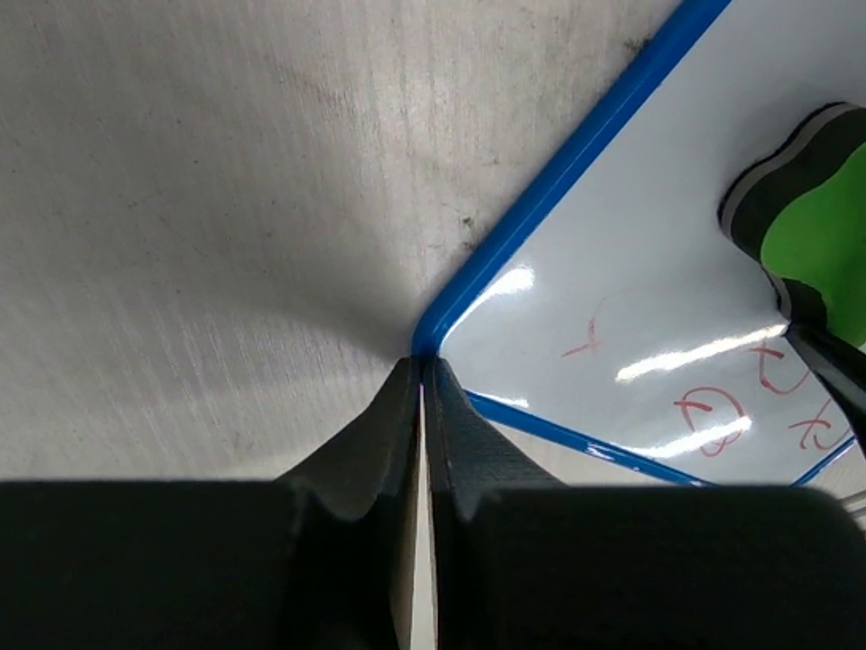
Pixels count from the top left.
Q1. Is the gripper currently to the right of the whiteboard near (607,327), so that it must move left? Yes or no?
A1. no

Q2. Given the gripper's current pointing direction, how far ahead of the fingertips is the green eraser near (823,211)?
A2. 2.2 cm

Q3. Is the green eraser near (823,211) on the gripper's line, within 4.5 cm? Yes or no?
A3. no

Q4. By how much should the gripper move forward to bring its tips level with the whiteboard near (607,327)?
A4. 1.8 cm

